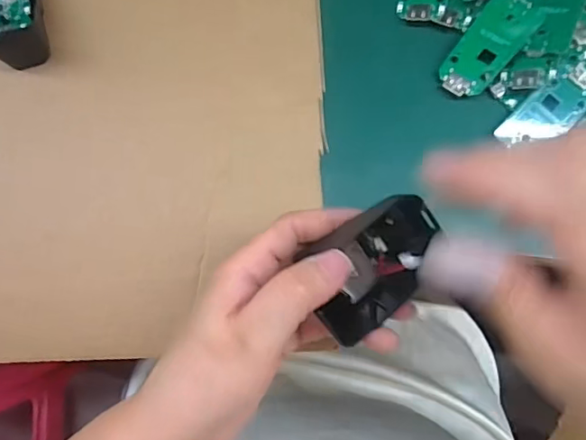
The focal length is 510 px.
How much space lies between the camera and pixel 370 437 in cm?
37.0

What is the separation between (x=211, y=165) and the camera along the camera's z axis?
0.321 meters

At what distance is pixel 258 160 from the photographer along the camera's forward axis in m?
0.321

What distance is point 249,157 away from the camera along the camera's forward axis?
32.2 centimetres

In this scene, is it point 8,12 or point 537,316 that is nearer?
point 537,316

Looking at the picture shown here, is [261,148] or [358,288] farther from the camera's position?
[261,148]

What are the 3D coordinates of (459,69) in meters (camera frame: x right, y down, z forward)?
(0.099, -0.092, 0.330)

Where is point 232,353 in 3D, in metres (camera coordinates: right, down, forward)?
(-0.025, 0.054, 0.205)

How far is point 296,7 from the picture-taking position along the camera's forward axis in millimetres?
337

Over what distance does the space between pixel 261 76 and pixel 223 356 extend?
0.195m

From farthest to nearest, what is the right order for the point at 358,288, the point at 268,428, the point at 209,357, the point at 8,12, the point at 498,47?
the point at 268,428 → the point at 498,47 → the point at 8,12 → the point at 358,288 → the point at 209,357

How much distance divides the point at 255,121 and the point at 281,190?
49 mm

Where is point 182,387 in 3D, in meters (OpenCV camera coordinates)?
(-0.046, 0.068, 0.206)

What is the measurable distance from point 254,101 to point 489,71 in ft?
0.466

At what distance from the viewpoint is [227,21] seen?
33.9 cm

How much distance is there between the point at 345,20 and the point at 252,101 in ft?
0.259

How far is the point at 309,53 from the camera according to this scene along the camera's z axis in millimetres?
331

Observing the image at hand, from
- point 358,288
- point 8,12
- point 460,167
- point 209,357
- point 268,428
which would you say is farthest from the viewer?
point 268,428

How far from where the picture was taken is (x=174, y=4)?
341 mm

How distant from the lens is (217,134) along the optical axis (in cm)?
32.3

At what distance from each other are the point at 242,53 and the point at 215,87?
0.029 meters

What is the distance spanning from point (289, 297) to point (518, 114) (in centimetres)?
20.4

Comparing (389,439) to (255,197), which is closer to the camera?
(255,197)
